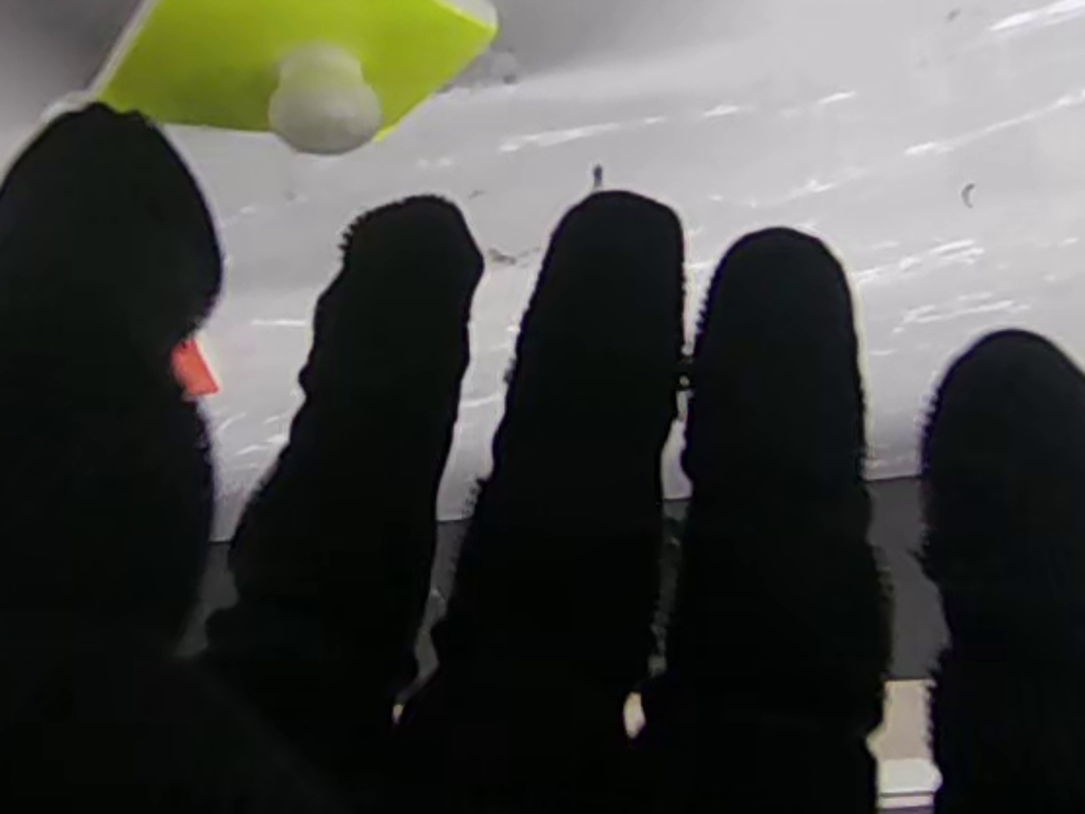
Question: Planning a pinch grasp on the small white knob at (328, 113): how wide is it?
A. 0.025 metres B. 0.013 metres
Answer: B. 0.013 metres

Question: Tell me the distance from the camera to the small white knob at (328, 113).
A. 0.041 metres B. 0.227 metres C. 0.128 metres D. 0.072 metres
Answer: C. 0.128 metres

